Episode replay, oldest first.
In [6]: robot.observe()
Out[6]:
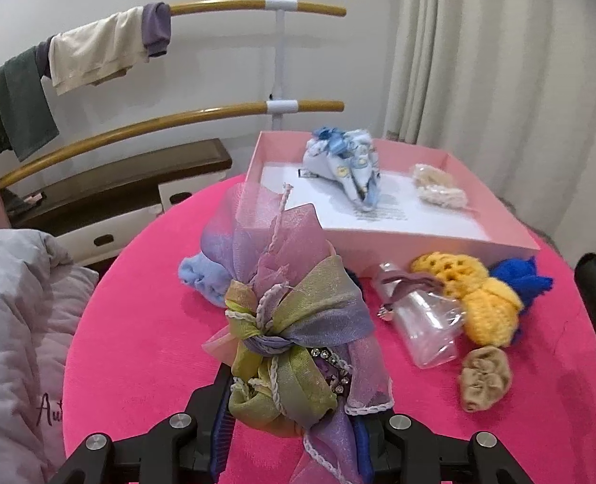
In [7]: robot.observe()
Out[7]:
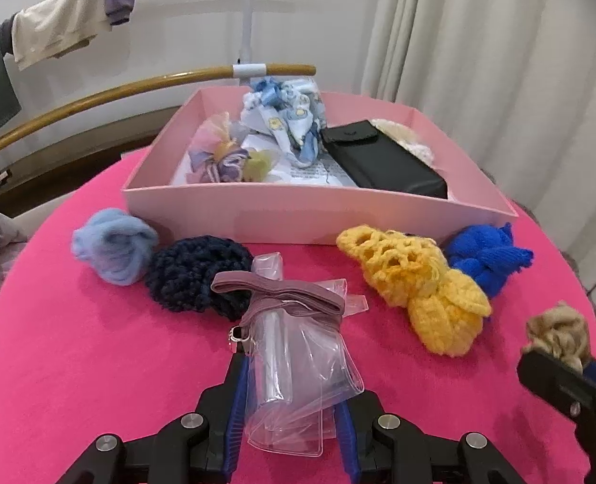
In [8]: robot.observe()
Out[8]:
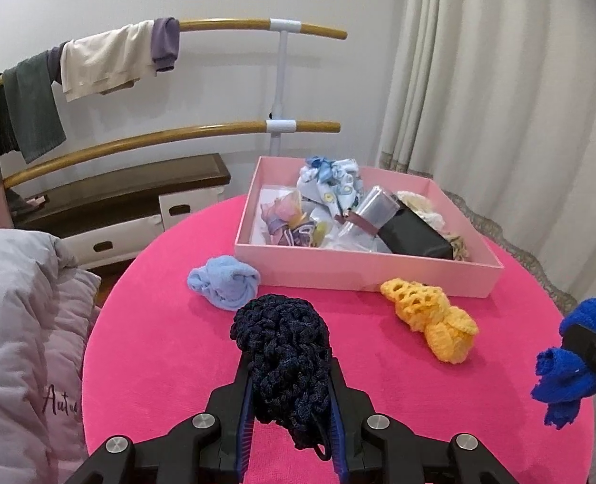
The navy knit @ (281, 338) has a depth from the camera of 100 millimeters.
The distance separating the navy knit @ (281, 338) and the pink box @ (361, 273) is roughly 207 millimeters.
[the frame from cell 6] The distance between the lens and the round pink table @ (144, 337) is 190 millimeters.
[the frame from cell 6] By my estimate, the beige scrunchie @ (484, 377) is 153 millimeters from the camera.
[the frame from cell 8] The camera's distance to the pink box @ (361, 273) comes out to 295 millimeters.
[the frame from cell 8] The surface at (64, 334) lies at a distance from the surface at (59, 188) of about 1218 millimeters.
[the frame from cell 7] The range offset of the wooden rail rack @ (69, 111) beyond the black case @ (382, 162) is 536 millimeters.
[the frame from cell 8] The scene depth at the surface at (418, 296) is 247 millimeters.
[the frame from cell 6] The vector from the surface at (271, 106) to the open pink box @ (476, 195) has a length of 992 millimeters.
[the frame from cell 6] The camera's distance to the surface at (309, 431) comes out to 79 millimeters.
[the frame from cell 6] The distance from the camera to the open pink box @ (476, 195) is 350 millimeters.
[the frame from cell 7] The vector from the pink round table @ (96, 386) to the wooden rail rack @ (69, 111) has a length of 1131 millimeters.
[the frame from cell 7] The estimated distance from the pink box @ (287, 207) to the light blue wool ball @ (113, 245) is 107 millimeters.
